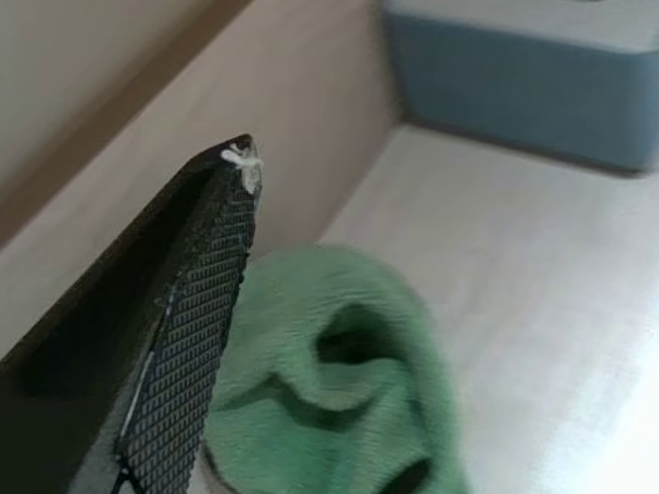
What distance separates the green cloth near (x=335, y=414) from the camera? About 34.8 cm
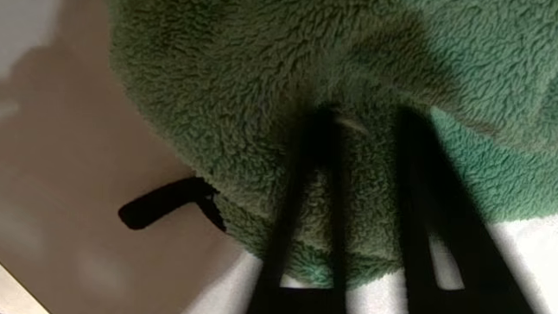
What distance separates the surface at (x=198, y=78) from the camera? About 12.5 cm
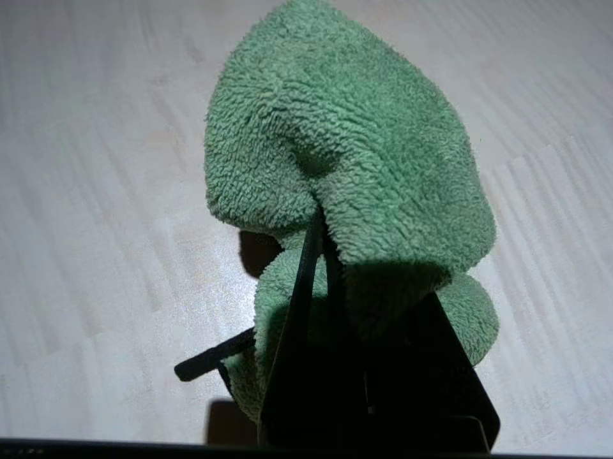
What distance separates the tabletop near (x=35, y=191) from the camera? About 23.3 cm
